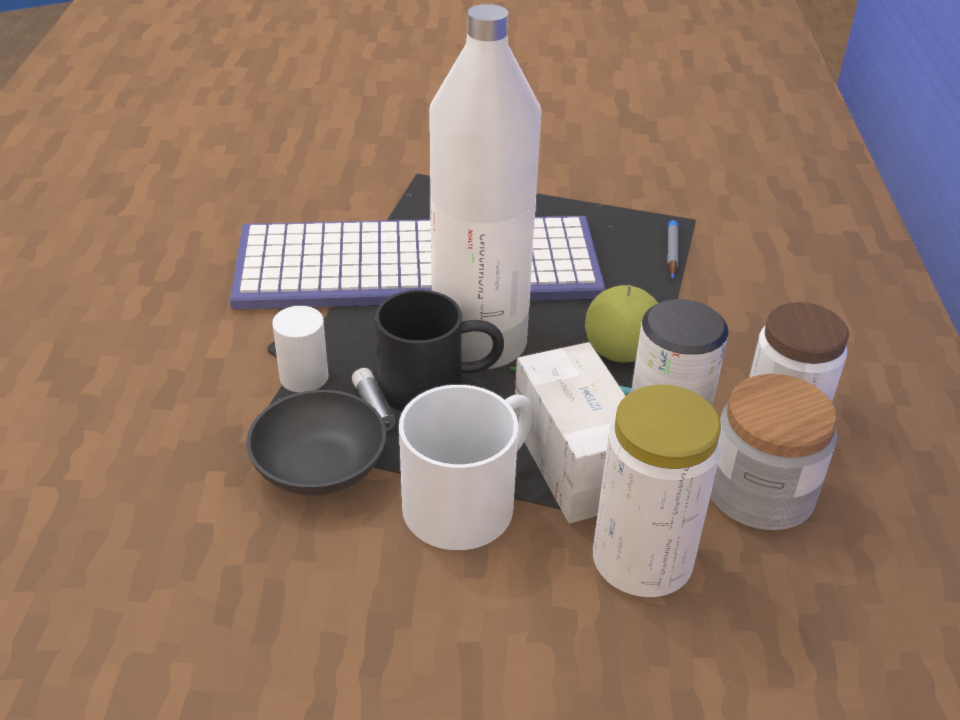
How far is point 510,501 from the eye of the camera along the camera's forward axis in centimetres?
80.8

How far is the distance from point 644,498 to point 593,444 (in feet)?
0.30

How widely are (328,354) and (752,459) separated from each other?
0.39 m

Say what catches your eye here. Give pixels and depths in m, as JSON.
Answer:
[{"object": "bottle", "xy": [485, 186], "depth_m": 0.839}, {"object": "mug", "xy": [425, 358], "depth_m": 0.876}]

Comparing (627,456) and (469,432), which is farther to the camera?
(469,432)

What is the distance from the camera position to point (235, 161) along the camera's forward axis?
4.040ft

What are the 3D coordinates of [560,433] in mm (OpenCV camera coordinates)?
(60, 55, 800)

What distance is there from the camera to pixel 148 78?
138.5cm

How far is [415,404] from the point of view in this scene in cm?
79.8

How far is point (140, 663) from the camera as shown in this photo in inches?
28.59

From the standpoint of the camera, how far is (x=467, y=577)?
78.7 centimetres

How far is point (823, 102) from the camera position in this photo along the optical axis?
4.505ft

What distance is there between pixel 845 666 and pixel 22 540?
602mm

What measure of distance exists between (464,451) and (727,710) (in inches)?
10.92

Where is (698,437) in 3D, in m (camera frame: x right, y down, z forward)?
(0.141, 0.050, 0.692)

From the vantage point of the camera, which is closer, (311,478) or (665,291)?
(311,478)

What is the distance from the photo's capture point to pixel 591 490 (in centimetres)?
80.8

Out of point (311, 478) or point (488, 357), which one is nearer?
point (311, 478)
